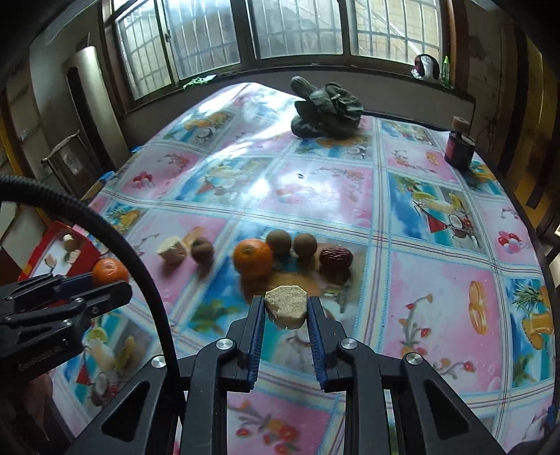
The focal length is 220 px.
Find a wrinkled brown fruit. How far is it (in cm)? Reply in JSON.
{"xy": [203, 251], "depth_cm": 18.5}
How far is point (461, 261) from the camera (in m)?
0.162
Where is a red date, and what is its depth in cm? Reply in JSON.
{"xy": [336, 258], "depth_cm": 17.0}
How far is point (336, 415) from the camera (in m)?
0.105
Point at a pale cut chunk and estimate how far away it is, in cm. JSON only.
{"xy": [287, 305], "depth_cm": 11.5}
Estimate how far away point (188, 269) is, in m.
0.196
